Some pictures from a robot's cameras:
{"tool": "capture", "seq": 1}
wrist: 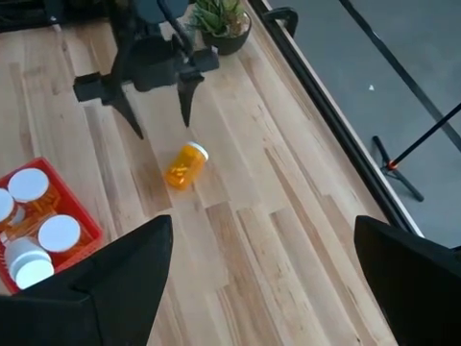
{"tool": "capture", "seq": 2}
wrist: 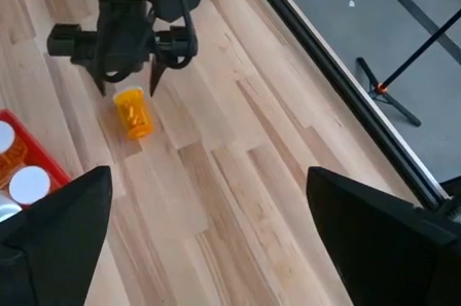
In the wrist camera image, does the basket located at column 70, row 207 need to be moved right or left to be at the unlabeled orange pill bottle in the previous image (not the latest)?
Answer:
right
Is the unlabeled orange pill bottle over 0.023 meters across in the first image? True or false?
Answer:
true
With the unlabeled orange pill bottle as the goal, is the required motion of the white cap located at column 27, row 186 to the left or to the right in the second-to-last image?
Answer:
right
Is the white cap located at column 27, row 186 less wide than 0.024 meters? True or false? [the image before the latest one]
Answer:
false
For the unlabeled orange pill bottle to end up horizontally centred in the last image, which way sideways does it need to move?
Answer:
right
